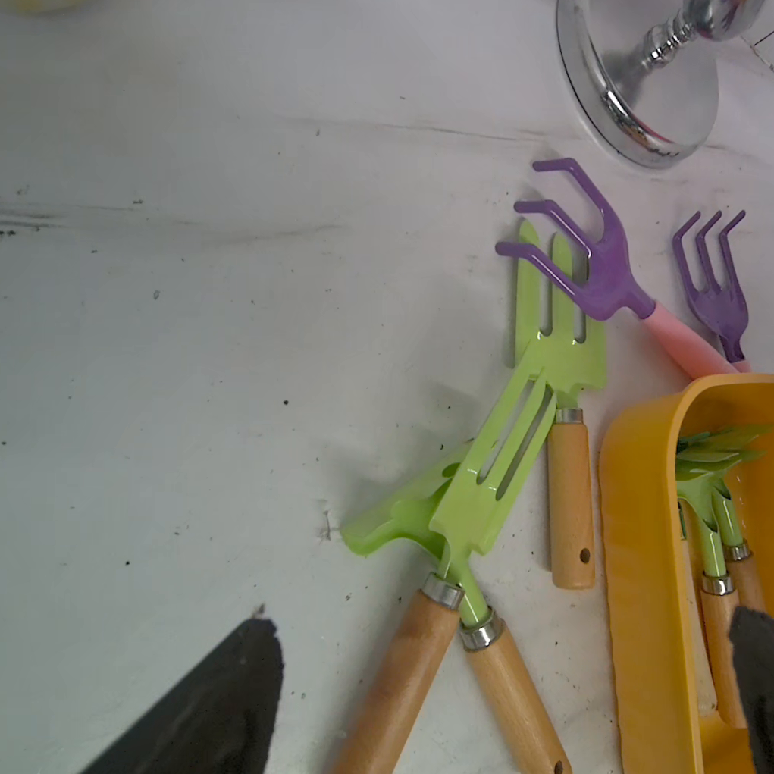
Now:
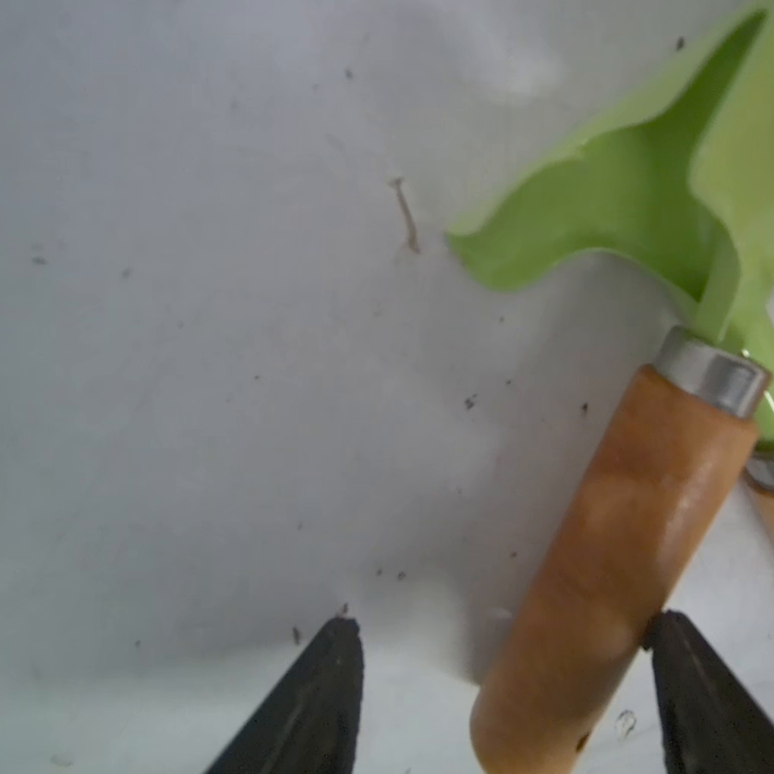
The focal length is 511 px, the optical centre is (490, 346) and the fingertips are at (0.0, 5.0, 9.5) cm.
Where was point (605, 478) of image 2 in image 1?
[400, 638]
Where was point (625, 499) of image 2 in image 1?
[407, 647]
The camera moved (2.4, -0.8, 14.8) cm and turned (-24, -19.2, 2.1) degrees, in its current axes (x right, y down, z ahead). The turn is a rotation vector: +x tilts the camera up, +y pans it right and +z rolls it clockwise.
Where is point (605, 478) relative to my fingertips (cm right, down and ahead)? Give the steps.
Match in image 1: (400, 638)
Lens distortion: small, but non-square pixels can throw off triangulation
Depth by eye ≈ 8.8 cm
Right of the camera ≈ 2.0 cm
Down from the camera ≈ 2.1 cm
Offset = (right, down, depth) − fingertips = (2.0, 2.1, 8.8) − (0.0, 5.0, 9.5) = (2.0, -2.9, -0.7) cm
Between the fingers? no
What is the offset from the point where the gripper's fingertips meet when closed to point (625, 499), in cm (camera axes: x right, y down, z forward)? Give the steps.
Match in image 1: (407, 647)
Lens distortion: small, but non-square pixels can throw off triangulation
Depth by eye ≈ 8.5 cm
Right of the camera ≈ 2.3 cm
Down from the camera ≈ 2.4 cm
Offset = (right, down, depth) − fingertips = (2.3, 2.4, 8.5) − (0.0, 5.0, 9.5) = (2.3, -2.6, -1.0) cm
Between the fingers? no
